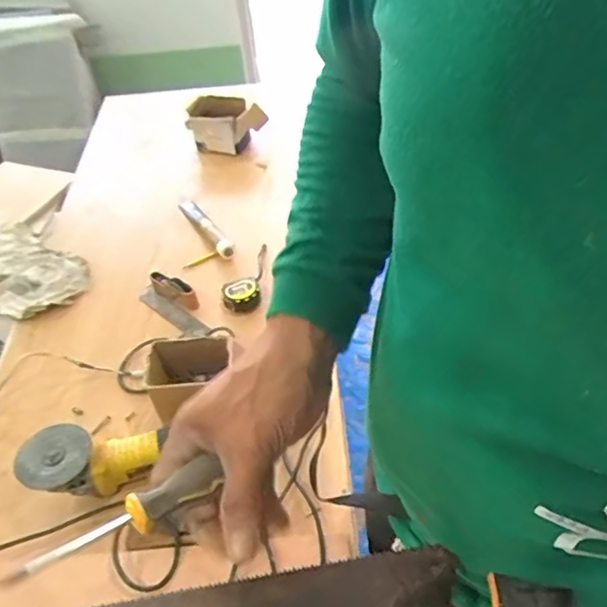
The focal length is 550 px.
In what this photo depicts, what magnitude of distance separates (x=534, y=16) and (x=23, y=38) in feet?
6.31

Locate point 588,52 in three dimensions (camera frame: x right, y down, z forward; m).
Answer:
(0.082, -0.073, 0.159)

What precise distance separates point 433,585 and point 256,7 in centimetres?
230.7

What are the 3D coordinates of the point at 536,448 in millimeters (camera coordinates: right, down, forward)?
(105, 66, 244)

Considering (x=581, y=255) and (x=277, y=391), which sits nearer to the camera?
(x=581, y=255)

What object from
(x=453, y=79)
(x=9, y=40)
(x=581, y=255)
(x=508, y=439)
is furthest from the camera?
(x=9, y=40)

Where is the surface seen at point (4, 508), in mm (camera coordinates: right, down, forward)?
(-435, 299, 812)

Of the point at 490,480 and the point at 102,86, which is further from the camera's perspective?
the point at 102,86

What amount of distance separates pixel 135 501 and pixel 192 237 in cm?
92.8

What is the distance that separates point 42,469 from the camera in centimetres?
73.7

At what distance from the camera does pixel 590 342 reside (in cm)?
19.3

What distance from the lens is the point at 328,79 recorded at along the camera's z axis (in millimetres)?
418

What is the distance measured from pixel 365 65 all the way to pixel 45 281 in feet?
3.05

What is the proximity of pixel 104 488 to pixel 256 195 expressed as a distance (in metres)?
0.78

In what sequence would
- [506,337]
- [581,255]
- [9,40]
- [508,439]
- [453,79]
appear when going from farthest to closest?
[9,40] > [508,439] > [506,337] > [453,79] > [581,255]

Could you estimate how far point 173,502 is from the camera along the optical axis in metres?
0.34

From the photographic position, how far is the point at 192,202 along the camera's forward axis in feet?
4.21

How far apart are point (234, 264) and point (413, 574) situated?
904 mm

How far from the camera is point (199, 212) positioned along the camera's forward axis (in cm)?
122.3

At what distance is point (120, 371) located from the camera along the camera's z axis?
96.8 cm

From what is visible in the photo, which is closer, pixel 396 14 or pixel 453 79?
pixel 453 79

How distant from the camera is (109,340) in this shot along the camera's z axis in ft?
3.28

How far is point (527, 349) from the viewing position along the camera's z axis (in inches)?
8.76
